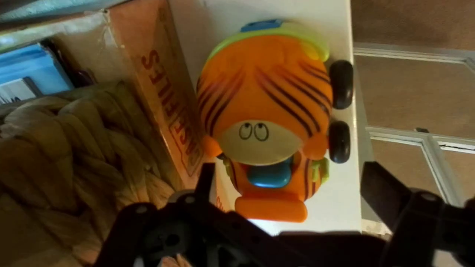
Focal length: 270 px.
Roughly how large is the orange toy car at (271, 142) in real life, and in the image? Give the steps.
Physical size: about 12.1 cm
Opposite edges: (267, 219), (278, 20)
Size in the image = sqrt((278 - 267)^2 + (219 - 20)^2) = 199 px
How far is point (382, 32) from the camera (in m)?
1.08
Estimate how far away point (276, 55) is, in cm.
13.5
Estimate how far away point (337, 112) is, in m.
0.19
